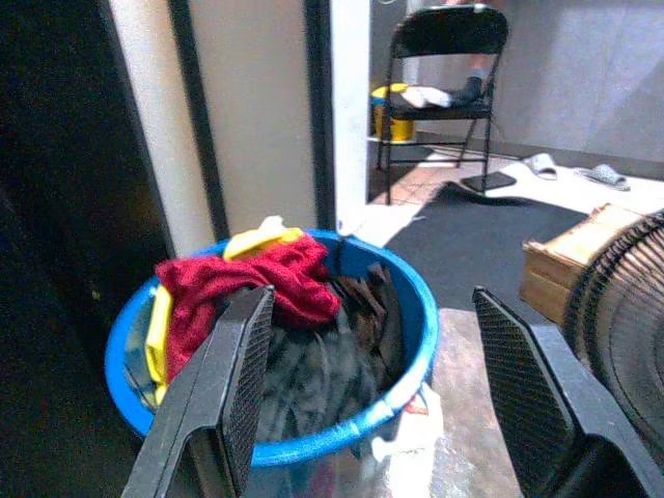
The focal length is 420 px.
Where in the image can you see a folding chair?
[440,72]

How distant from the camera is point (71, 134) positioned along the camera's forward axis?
15.57 inches

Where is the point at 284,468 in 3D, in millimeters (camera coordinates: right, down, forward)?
(-35, 163, 307)

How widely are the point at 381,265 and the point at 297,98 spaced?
0.721 m

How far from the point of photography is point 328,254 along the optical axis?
53.8cm

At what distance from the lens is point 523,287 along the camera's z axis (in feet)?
3.690

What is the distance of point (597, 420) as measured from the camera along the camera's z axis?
0.215 ft

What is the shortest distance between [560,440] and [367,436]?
0.843ft

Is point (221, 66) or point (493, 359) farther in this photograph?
point (221, 66)

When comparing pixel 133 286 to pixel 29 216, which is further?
pixel 133 286

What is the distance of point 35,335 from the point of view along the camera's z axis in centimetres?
40.2

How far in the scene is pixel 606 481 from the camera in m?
0.066

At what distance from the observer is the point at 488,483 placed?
0.747 m

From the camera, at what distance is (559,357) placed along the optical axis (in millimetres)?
76

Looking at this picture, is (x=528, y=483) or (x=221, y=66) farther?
(x=221, y=66)

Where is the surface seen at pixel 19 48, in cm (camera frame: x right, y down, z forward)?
(-25.6, -16.1, 34.3)

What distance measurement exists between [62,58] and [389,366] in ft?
1.435

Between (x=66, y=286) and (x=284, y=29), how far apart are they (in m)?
0.800
